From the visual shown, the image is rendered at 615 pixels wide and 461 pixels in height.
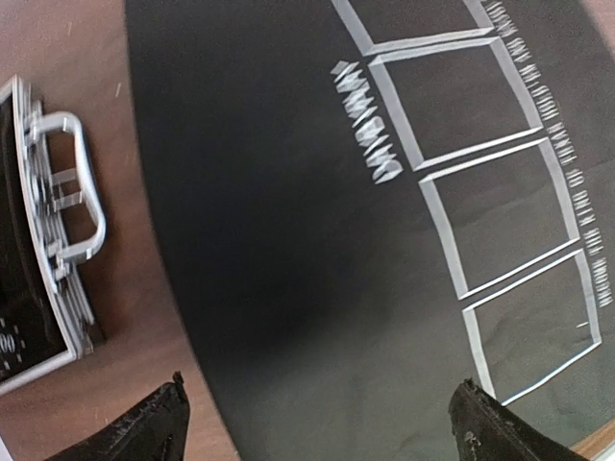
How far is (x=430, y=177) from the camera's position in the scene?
16.7cm

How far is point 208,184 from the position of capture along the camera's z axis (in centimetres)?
16.5

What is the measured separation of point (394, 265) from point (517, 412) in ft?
0.432

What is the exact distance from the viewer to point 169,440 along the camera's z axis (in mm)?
80

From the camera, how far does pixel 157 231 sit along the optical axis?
165mm

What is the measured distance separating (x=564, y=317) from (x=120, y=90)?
0.330 m

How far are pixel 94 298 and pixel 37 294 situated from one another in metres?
0.040

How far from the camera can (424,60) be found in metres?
0.169

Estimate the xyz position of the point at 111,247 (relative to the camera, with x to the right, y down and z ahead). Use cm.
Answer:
(-12.6, 0.4, 17.2)

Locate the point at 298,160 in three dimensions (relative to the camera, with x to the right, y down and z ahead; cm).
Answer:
(-0.9, -4.1, 16.6)

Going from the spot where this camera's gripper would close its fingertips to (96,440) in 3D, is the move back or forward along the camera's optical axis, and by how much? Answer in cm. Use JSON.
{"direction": "back", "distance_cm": 4.0}

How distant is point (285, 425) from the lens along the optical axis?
0.517 feet

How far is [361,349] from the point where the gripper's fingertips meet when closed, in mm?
73

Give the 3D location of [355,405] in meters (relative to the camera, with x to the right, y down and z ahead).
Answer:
(0.021, 0.091, 0.160)

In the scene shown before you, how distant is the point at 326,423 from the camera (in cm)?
15.9

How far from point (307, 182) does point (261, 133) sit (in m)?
0.038

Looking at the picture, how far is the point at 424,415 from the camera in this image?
0.526 feet

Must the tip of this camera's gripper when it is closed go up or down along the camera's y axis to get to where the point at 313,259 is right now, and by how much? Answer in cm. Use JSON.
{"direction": "up", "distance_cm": 4.2}

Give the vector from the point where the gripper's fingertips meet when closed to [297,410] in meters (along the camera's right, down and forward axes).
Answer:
(-0.011, 0.040, 0.065)

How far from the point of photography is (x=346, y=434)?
0.159m

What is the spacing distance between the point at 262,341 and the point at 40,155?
0.196 metres

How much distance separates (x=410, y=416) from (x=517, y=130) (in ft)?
0.604
